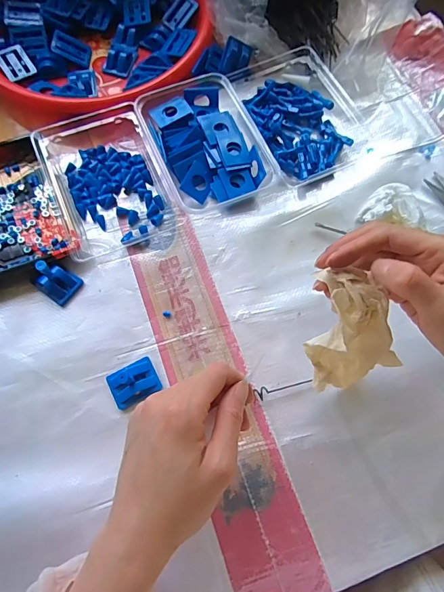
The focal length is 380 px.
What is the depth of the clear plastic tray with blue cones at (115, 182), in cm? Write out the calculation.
Opposite edges: (78, 117), (126, 256)
Real size ≈ 15.9 cm
Apparent size = √((126 - 78)² + (256 - 117)²) = 147 px
Depth = focal length · real size / apparent size = 380 · 15.9 / 147 = 41.1 cm
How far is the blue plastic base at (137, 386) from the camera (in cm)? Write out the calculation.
Opposite edges: (112, 395), (156, 372)
Real size ≈ 4.6 cm
Apparent size = √((156 - 112)² + (395 - 372)²) = 50 px
Depth = focal length · real size / apparent size = 380 · 4.6 / 50 = 35.0 cm
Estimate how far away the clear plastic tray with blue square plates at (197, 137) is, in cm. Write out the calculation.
Opposite edges: (176, 84), (226, 207)
Real size ≈ 14.8 cm
Apparent size = √((226 - 176)² + (207 - 84)²) = 133 px
Depth = focal length · real size / apparent size = 380 · 14.8 / 133 = 42.3 cm
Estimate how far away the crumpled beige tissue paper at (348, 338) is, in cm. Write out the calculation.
Opposite edges: (347, 268), (347, 388)
Real size ≈ 9.7 cm
Apparent size = 388 - 268 = 120 px
Depth = focal length · real size / apparent size = 380 · 9.7 / 120 = 30.7 cm
